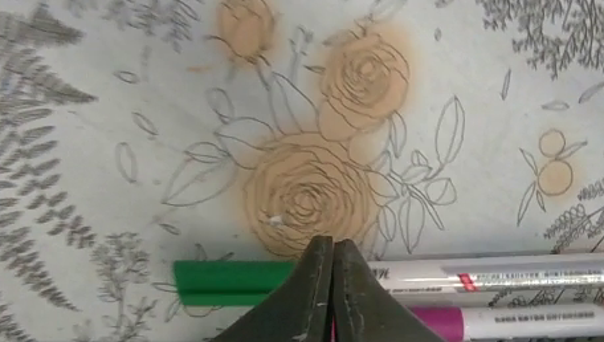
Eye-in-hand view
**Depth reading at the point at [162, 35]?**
7.0 in

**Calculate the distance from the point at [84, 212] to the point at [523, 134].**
5.5 in

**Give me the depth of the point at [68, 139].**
7.1 in

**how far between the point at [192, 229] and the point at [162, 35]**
2.4 in

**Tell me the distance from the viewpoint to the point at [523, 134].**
6.8 in

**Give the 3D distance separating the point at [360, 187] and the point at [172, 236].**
2.4 in

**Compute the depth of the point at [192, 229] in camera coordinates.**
7.1 in

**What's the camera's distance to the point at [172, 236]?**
7.2 in

